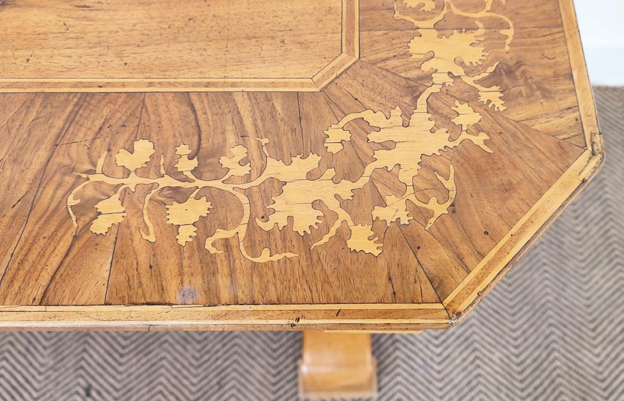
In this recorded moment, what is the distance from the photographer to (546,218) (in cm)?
54

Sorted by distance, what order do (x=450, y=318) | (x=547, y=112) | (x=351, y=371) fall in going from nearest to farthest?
(x=450, y=318) < (x=547, y=112) < (x=351, y=371)

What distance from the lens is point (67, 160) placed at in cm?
58

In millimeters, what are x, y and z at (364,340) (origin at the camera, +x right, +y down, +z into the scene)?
(79, 209, 837)

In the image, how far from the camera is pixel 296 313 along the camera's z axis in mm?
511

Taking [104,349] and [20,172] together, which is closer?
[20,172]

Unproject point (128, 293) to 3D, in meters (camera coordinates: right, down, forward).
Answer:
(-0.17, 0.09, 0.52)

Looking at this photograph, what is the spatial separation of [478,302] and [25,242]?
44cm

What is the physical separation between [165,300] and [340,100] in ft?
0.93

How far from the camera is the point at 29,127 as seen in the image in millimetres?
600

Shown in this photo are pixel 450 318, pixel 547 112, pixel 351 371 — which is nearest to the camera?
pixel 450 318

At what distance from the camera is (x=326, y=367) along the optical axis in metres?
0.85

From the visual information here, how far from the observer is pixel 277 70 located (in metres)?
0.63

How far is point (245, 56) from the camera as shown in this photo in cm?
64

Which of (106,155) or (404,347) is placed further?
(404,347)

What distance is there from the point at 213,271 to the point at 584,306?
719mm

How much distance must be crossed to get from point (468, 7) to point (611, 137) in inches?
24.5

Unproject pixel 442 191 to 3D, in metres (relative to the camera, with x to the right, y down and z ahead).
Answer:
(0.13, -0.01, 0.56)

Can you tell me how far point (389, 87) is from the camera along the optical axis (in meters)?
0.62

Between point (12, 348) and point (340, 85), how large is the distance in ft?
2.39

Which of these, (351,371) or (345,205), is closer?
(345,205)

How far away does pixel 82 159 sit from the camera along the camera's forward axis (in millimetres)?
582

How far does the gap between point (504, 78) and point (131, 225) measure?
0.43 metres
